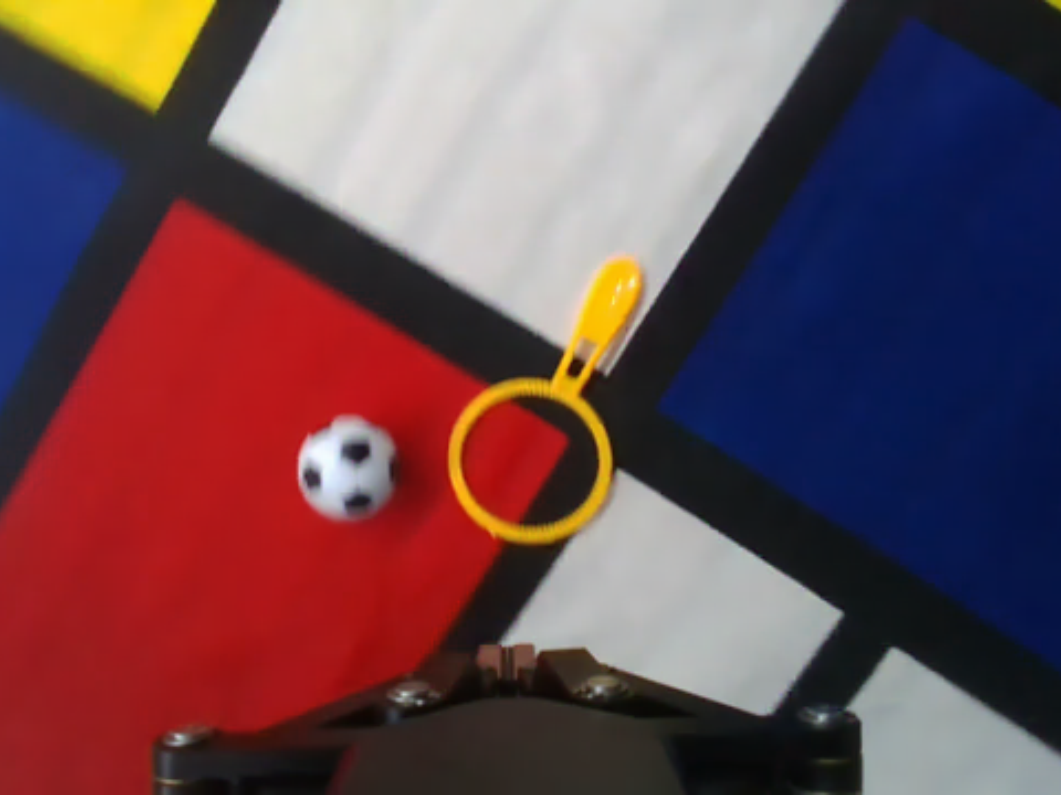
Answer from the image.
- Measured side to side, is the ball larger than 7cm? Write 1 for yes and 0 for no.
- 0
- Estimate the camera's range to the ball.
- The depth of the ball is 34.0cm.
